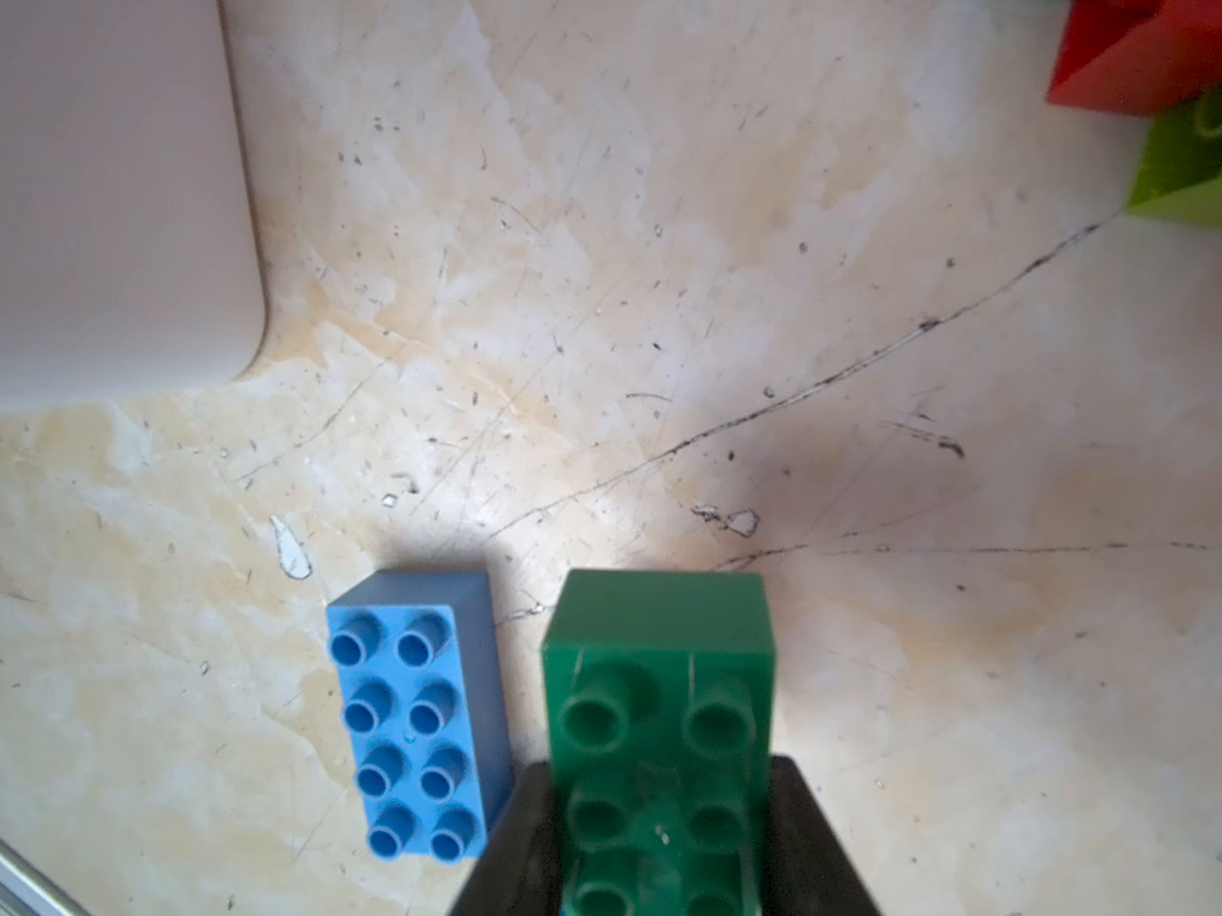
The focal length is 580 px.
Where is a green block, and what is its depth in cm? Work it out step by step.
Location: (657, 643)
Edge pixels: (555, 784), (766, 789)
Apparent size = sqrt((766 - 555)^2 + (789 - 784)^2) = 211 px
Real size: about 3.0 cm
Distance = focal length * real size / apparent size = 580 * 3.0 / 211 = 8.2 cm
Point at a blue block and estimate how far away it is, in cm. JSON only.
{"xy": [410, 628], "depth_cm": 13.0}
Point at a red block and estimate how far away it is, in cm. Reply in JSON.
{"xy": [1162, 34], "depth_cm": 8.6}
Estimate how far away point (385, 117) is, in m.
0.129
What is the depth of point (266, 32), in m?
0.128
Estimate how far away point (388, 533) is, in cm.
15.1
